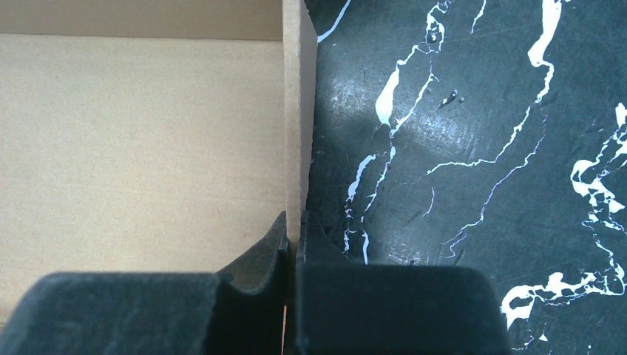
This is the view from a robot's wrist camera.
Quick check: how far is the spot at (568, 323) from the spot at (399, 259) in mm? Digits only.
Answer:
91
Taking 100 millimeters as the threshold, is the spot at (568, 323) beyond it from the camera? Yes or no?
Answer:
Yes.
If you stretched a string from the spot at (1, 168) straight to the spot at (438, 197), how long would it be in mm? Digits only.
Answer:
248
